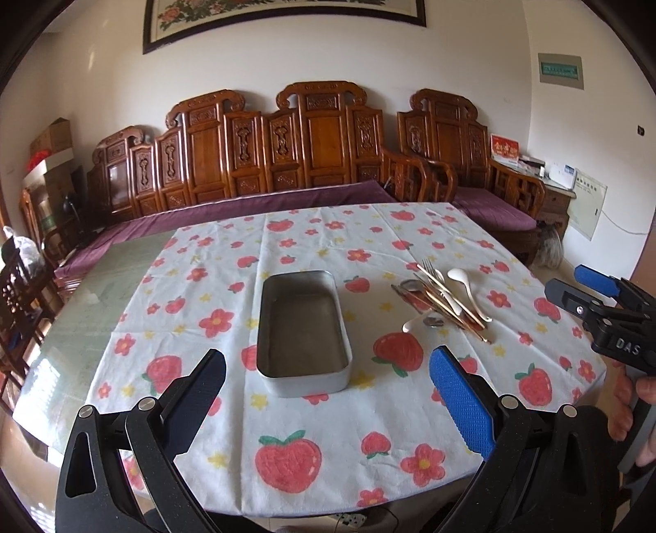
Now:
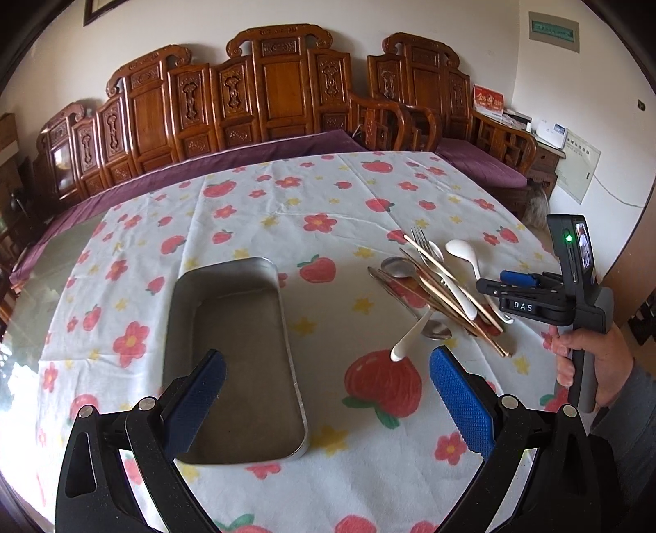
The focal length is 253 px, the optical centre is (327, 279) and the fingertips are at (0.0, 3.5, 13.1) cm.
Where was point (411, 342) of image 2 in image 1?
[416, 324]
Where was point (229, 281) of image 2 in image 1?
[300, 285]
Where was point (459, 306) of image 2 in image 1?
[452, 310]
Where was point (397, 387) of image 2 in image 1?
[407, 353]
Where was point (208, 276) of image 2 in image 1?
[286, 280]
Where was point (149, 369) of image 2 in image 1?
[234, 338]
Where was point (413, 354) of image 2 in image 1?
[417, 334]
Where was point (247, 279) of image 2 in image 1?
[313, 285]
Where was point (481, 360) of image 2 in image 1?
[466, 344]
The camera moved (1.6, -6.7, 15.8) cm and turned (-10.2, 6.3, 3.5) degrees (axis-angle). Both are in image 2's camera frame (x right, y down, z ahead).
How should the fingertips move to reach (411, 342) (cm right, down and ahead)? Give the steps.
Match in image 1: (416, 324)
Lens distortion: small
Corrected for the turn = (416, 324) rotated by (10.2, -6.3, -3.5) degrees = (386, 273)
Parallax in y = 273 − 342 = -69 px
Pixels from centre = 273 − 279 = -6 px
Depth = (focal length × move down − pixels from centre × move ahead) / parallax = (253 × (-6.7) − (-6) × 15.8) / (-69) = (-1695.1 − (-94.8)) / (-69) = -1600.3 / (-69) = 23.2 cm
Right of the camera ≈ 8.3 cm
Down from the camera ≈ 6.3 cm
From the fingertips = (right, down, depth) − fingertips = (8.3, 6.3, 23.2) − (0.0, 3.5, 13.1) = (8.3, 2.8, 10.1) cm
Is that point where the fingertips would close? no
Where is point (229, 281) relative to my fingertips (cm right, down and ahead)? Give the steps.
Match in image 1: (300, 285)
Lens distortion: too large to triangulate
Depth ≈ 28.8 cm
Right of the camera ≈ -11.8 cm
Down from the camera ≈ 0.2 cm
From the fingertips = (right, down, depth) − fingertips = (-11.8, 0.2, 28.8) − (0.0, 3.5, 13.1) = (-11.8, -3.3, 15.7) cm
Is that point where the fingertips would close? no
